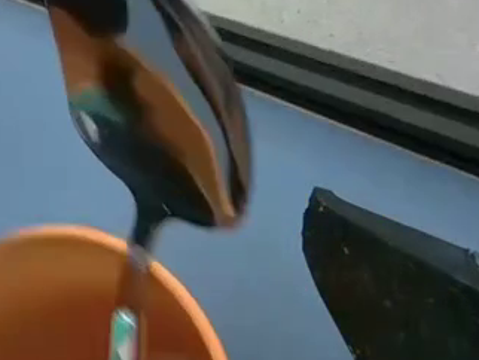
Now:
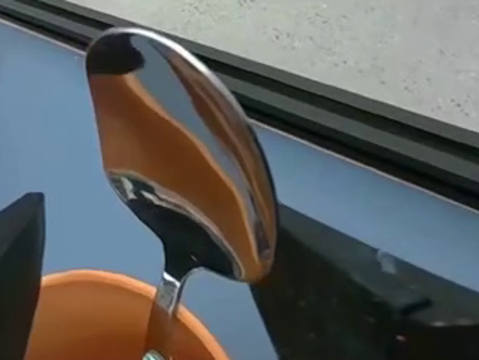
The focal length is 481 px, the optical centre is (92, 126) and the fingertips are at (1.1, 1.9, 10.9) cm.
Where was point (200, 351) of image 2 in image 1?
[176, 311]
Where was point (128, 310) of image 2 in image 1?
[101, 265]
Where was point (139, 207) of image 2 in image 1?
[104, 152]
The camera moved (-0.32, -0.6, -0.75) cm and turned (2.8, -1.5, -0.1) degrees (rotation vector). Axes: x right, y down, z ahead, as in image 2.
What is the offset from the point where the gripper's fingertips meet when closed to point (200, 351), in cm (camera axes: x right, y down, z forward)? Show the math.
In image 1: (176, 311)
Lens distortion: small, but the point shifts too little to triangulate reliably
Depth by eye: about 9.8 cm
Right of the camera = (x - centre x) * depth / focal length = (200 - 92) * 9.8 / 481 = 2.2 cm
Down from the camera = (y - centre y) * depth / focal length = (351 - 126) * 9.8 / 481 = 4.6 cm
From the fingertips = (right, down, depth) - fingertips = (2.2, 4.6, 9.8) - (1.1, 1.9, 10.9) = (1.1, 2.7, -1.1) cm
Between the fingers? no
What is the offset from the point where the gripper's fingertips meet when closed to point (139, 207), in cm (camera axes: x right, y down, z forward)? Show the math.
In image 1: (104, 152)
Lens distortion: small
Without the rotation = (104, 152) rotated by (-2.8, 1.5, 0.1) degrees = (117, 176)
Parallax in y = 176 - 207 = -31 px
Pixels from centre = 176 - 126 = 50 px
Depth = (focal length * move down - pixels from centre * move ahead) / parallax = (481 * (-0.6) - 50 * (-0.75)) / (-31) = (-288.6 - (-37.5)) / (-31) = -251.1 / (-31) = 8.1 cm
Right of the camera = (x - centre x) * depth / focal length = (139 - 92) * 8.1 / 481 = 0.8 cm
Down from the camera = (y - centre y) * depth / focal length = (207 - 126) * 8.1 / 481 = 1.4 cm
From the fingertips = (right, down, depth) - fingertips = (0.8, 1.4, 8.1) - (1.1, 1.9, 10.9) = (-0.3, -0.5, -2.8) cm
Between the fingers? maybe
